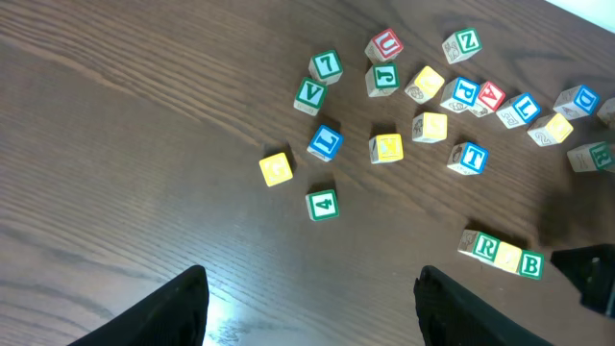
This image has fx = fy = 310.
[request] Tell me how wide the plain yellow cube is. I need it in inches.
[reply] 1.5 in
